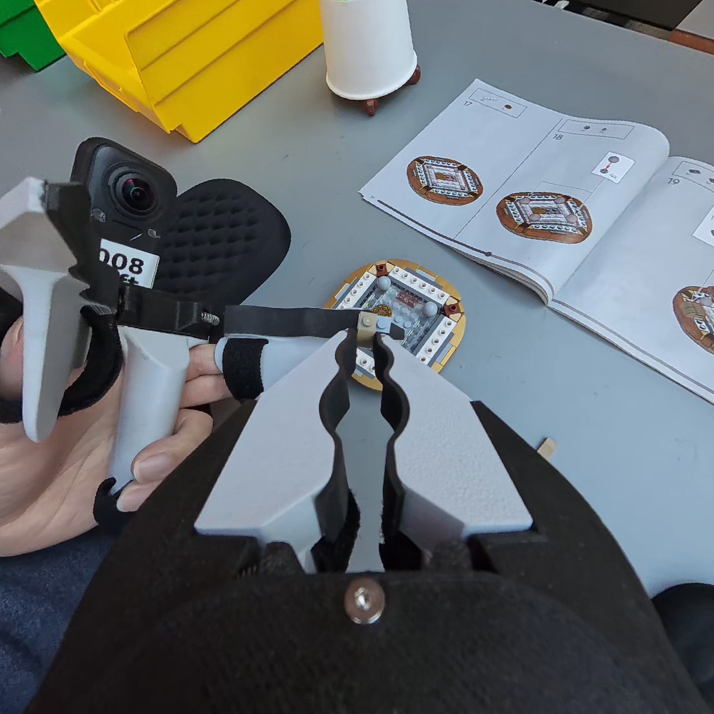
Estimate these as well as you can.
The distance from the camera to the spot at column 251, row 199 is 31.0 centimetres.
Of the spot at column 605, row 85 and the spot at column 63, row 169, the camera is farther from the spot at column 63, row 169.
In this photo, of the spot at column 482, row 218 and the spot at column 47, row 173, the one closer to the camera is the spot at column 482, row 218.
From the viewpoint of this photo, the spot at column 143, row 422 is 15.8 centimetres away.
The distance from the camera to the spot at column 152, row 63 is 30.4 centimetres.
The direct distance between the spot at column 152, row 63 and the spot at column 482, row 218 works out to 31.0 centimetres.
Measured point to point, the spot at column 63, row 169 and the spot at column 47, row 173 are 1.9 centimetres apart.
